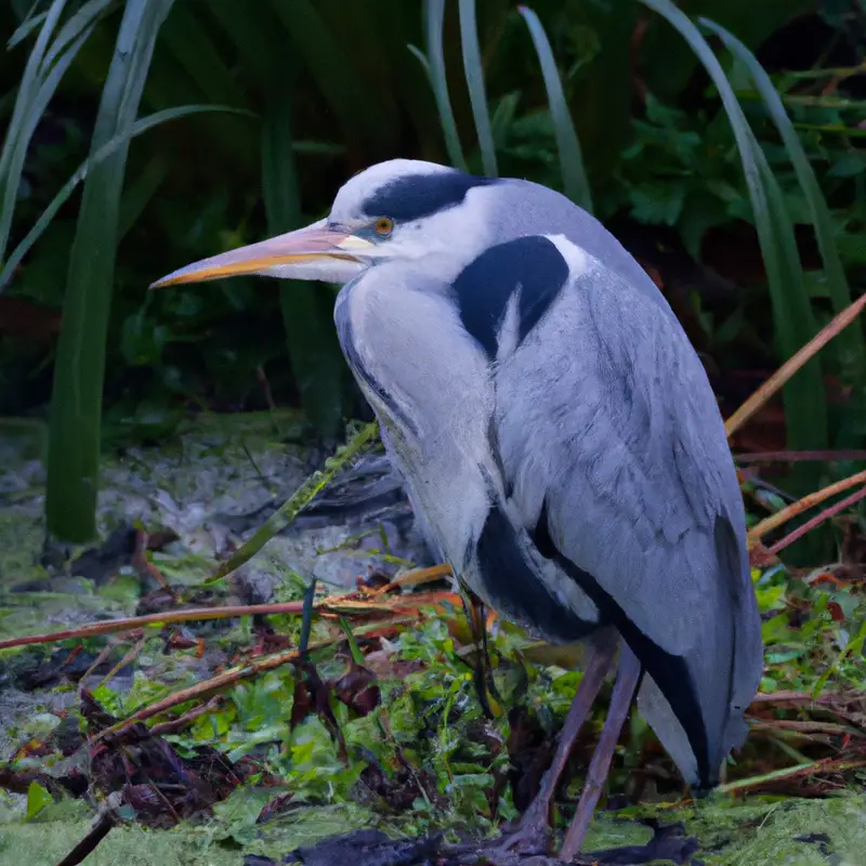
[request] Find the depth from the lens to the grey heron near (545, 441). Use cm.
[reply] The depth is 97.8cm.
